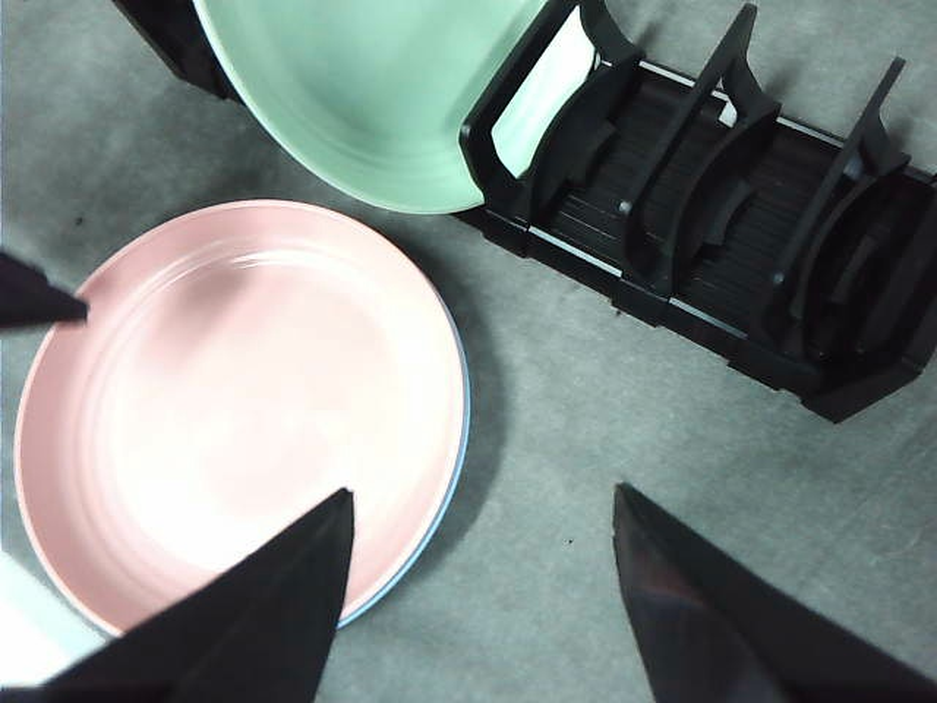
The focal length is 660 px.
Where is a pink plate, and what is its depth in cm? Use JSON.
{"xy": [236, 412], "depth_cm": 31.7}
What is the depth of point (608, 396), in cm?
29.9
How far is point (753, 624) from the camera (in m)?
0.075
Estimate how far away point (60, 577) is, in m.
0.278
